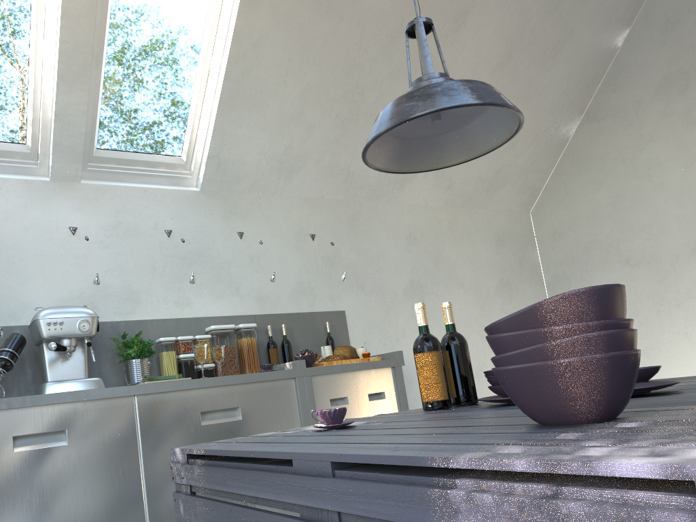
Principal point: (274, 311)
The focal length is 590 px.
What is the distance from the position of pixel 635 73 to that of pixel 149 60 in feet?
13.0

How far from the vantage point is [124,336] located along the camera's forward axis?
363cm

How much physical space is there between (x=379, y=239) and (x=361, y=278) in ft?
1.32

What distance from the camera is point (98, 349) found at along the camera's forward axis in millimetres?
3540

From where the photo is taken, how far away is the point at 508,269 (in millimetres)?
5476

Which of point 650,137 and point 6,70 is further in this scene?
point 650,137

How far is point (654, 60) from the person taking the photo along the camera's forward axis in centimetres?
474

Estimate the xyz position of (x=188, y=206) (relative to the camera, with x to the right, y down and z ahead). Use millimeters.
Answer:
(-574, -713, 4022)

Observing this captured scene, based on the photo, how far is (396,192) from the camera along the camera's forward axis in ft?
16.0

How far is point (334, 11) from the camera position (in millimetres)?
3732

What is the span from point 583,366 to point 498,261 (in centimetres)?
485

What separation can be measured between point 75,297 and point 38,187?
0.69 meters

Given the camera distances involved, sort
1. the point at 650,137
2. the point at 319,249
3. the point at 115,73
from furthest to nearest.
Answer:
the point at 650,137, the point at 319,249, the point at 115,73

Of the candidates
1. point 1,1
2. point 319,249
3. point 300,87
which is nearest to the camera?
point 1,1

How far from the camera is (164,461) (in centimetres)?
306

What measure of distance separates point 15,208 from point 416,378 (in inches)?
122

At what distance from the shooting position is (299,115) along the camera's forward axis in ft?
13.3

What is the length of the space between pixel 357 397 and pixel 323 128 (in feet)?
6.25

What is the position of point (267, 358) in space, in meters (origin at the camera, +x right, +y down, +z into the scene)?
(-0.05, 0.32, 4.08)

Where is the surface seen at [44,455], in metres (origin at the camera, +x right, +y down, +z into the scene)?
(-1.09, 0.68, 2.80)

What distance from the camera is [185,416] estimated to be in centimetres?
316

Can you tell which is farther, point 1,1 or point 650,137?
point 650,137

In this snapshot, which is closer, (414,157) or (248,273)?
(414,157)
